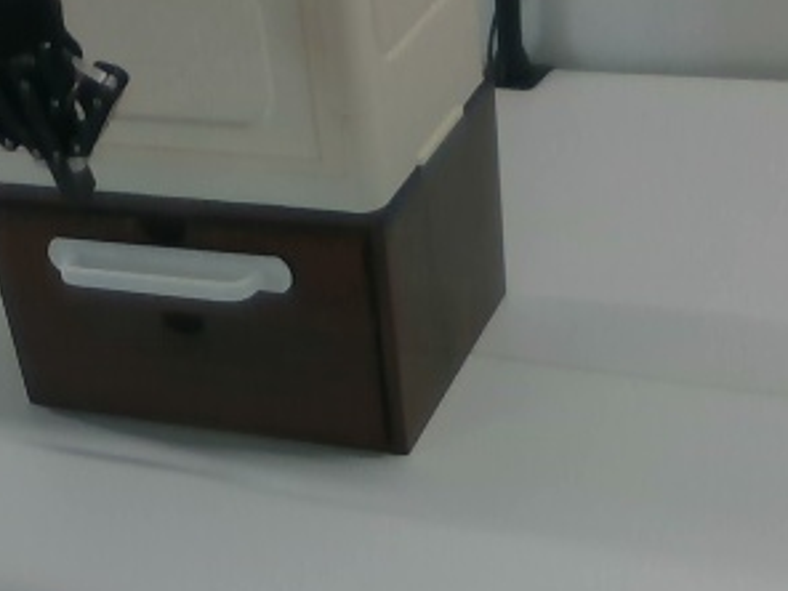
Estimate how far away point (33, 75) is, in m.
0.946
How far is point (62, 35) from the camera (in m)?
0.933
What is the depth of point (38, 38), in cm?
91.9
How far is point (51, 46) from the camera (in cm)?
92.9
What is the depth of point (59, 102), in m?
0.962
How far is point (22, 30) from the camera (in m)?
0.909
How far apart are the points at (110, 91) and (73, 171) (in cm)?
8.6
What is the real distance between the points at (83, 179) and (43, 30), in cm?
12.1
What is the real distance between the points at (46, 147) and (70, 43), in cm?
8.0
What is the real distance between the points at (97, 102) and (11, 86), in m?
0.059
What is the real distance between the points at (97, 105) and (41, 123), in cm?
4.5
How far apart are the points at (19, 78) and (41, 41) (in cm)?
3.3
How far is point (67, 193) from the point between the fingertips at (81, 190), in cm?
1.3
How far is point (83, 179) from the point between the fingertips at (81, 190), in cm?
2.1
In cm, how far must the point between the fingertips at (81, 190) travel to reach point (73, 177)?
2.2
